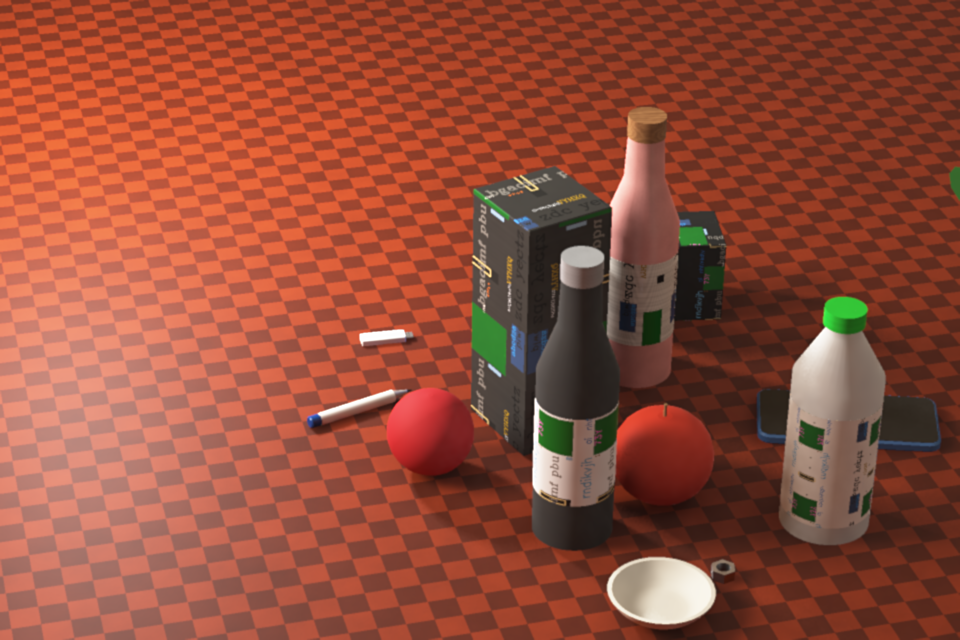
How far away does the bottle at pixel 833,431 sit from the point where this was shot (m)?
approx. 1.71 m
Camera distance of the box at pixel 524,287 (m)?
approx. 1.78 m
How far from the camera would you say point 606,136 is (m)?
approx. 2.33 m
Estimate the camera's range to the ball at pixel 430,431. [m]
approx. 1.79 m
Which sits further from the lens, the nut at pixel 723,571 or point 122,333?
point 122,333
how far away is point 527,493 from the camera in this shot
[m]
approx. 1.81 m
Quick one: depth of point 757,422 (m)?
approx. 1.89 m
